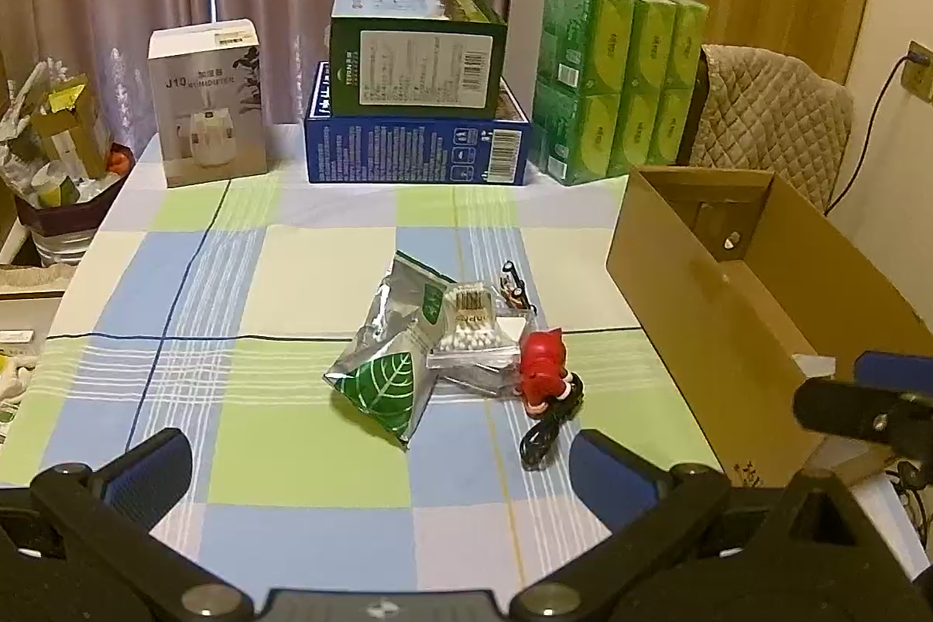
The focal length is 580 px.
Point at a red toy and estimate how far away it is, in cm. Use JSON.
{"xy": [545, 378], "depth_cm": 44.5}
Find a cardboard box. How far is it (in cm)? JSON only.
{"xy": [752, 318], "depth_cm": 37.0}
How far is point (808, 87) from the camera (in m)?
0.789
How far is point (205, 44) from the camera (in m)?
0.625
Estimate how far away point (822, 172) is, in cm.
87.2
